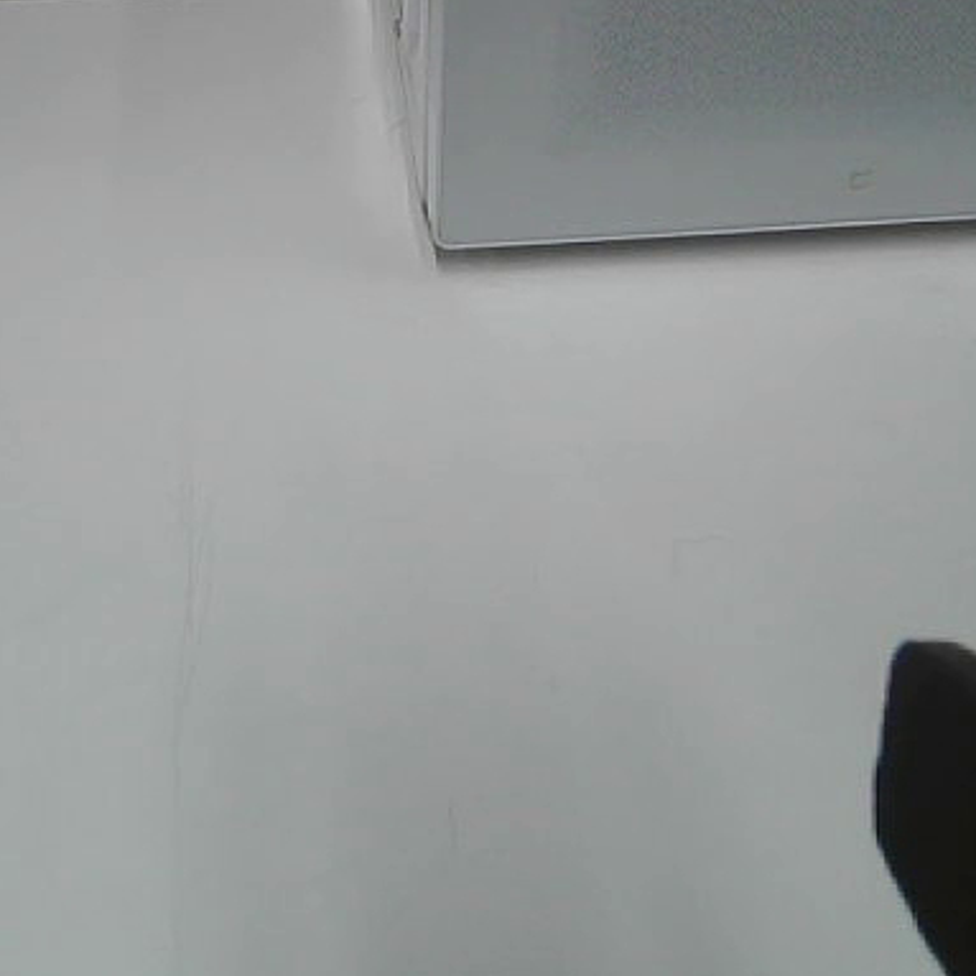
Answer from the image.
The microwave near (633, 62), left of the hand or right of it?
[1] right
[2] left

1

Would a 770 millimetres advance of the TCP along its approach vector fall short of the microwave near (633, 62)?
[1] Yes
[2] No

2

